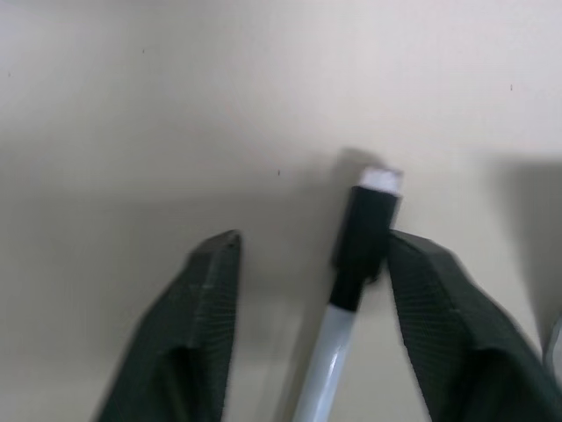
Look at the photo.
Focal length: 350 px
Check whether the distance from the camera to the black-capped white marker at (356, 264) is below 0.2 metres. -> Yes
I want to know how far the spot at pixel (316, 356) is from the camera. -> 0.101 metres
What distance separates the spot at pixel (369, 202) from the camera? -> 0.101 metres
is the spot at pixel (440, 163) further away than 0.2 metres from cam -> No
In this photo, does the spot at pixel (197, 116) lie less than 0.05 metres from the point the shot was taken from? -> No
